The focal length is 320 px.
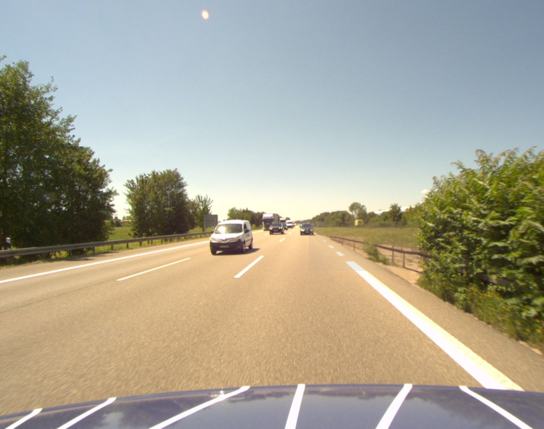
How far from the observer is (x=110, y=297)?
7977mm

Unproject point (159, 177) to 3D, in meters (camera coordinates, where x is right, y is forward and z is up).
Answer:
(-14.64, 43.92, 4.80)

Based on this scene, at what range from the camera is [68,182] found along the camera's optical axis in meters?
23.1

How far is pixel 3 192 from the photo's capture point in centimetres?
2116

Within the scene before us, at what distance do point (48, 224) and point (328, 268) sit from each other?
20.7 meters

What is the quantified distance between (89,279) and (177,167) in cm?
3620

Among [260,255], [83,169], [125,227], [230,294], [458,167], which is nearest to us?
[458,167]

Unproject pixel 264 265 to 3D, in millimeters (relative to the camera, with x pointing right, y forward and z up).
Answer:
(-228, 12264, -2013)

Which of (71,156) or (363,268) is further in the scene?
(71,156)

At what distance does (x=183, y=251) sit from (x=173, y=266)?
775 centimetres

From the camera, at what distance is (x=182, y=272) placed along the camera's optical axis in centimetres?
1169

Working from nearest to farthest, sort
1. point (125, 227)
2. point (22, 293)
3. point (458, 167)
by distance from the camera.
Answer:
point (458, 167)
point (22, 293)
point (125, 227)

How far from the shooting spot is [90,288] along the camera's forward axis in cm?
926

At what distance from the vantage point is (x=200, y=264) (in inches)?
538

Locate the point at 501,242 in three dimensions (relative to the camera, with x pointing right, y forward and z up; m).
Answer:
(3.39, 4.31, -0.40)

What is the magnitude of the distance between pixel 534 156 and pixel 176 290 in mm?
7940

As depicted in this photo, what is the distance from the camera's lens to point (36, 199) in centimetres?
2091

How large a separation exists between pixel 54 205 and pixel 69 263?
394 inches

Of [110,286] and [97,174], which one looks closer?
[110,286]

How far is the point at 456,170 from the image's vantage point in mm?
5455

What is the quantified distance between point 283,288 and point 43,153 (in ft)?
77.7

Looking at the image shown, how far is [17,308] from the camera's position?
7.31 meters

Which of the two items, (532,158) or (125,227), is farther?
(125,227)
